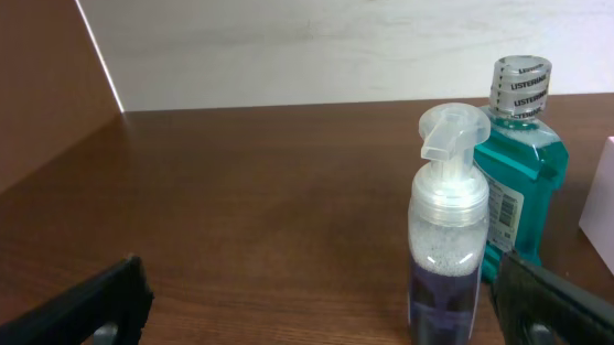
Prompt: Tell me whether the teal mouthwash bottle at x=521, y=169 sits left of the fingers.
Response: no

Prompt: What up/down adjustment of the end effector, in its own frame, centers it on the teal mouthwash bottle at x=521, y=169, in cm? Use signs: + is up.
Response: -4.1

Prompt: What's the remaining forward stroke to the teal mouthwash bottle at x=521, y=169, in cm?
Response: 12.9

